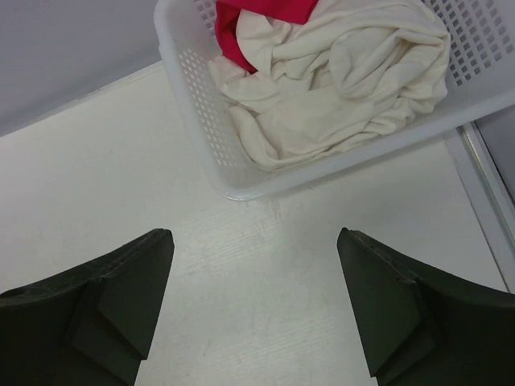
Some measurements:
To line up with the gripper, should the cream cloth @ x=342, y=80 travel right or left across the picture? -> left
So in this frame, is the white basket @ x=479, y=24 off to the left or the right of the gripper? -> right
